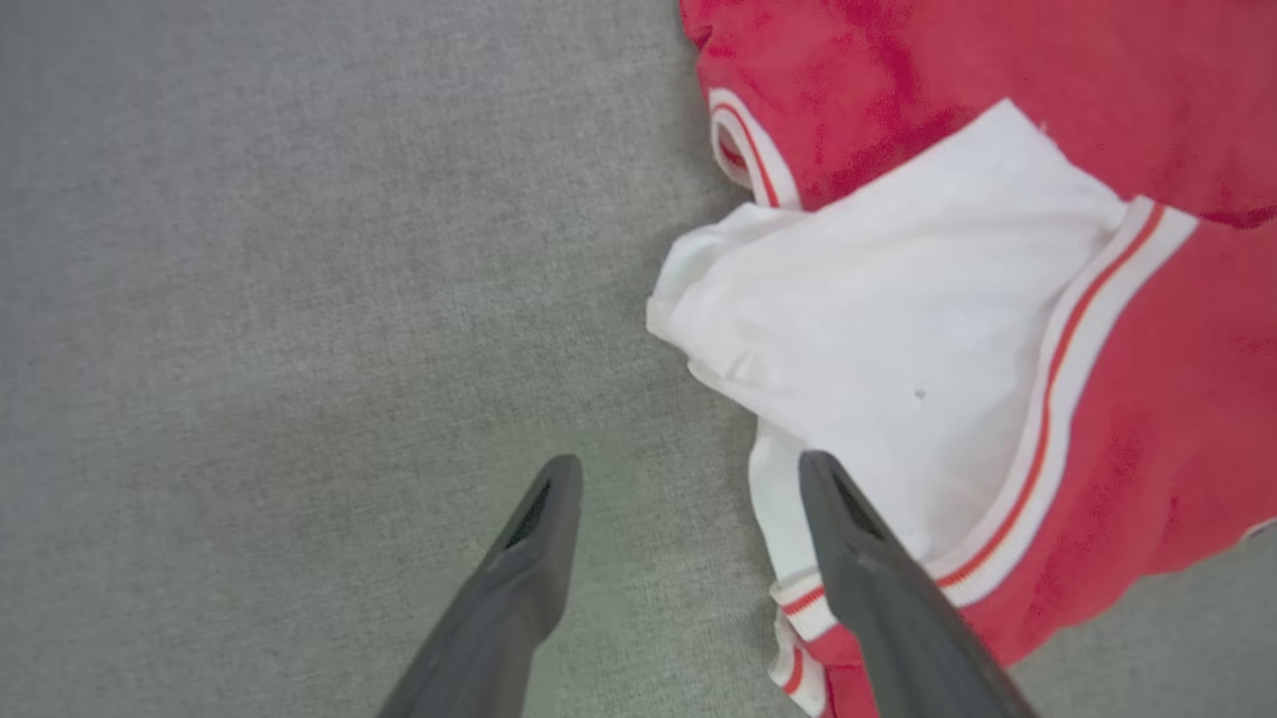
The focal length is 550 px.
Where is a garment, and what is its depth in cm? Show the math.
Position in the image: (1093, 377)
Edge pixels: (969, 126), (1149, 572)
Span in pixels = √((1149 − 969)² + (572 − 126)²) = 481 px
Physical span ≈ 15.6 cm
Depth = focal length × physical span ÷ span in pixels = 550 × 15.6 ÷ 481 = 17.8 cm
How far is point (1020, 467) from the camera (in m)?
0.17
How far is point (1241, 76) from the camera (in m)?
0.19
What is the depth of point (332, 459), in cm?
18.8
